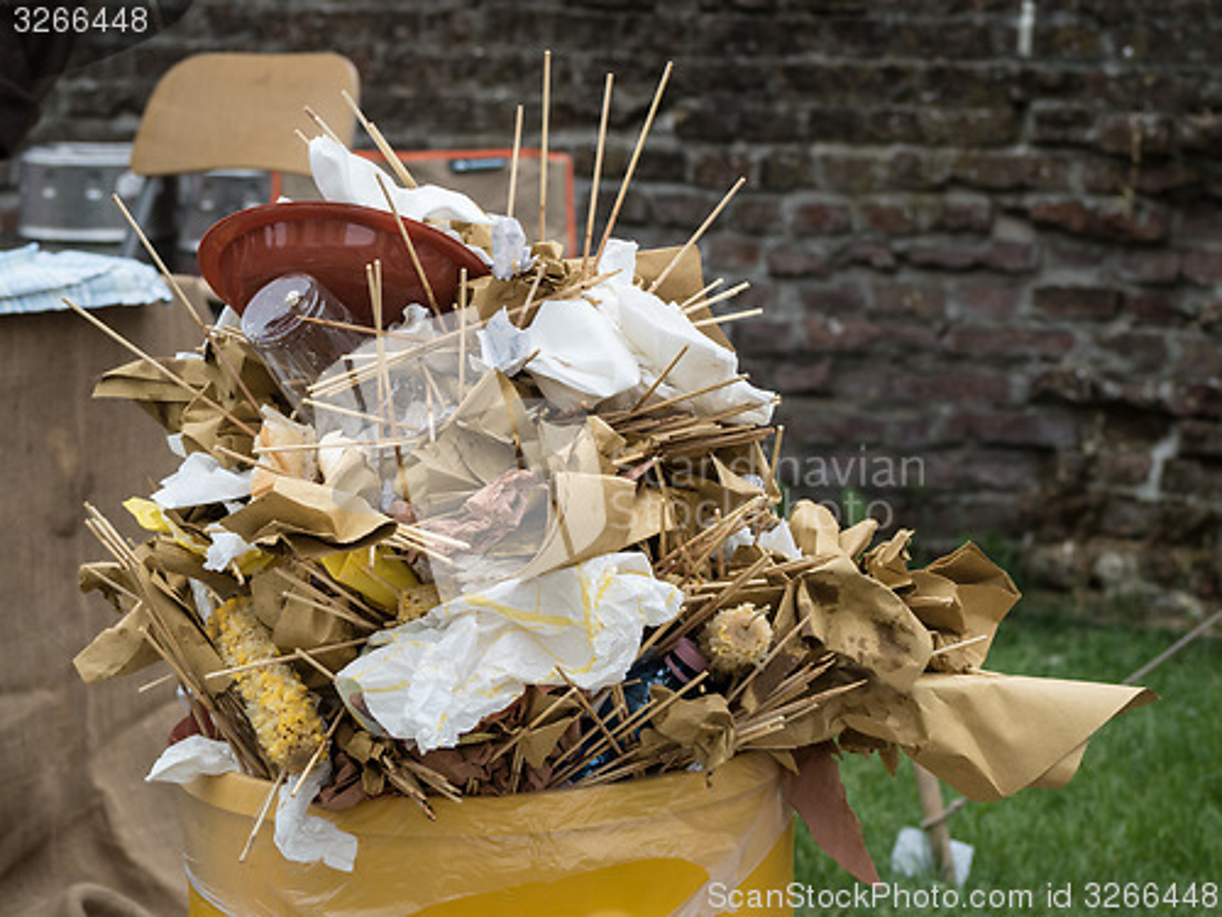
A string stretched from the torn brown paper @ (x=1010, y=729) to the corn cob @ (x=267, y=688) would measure 0.5 m.
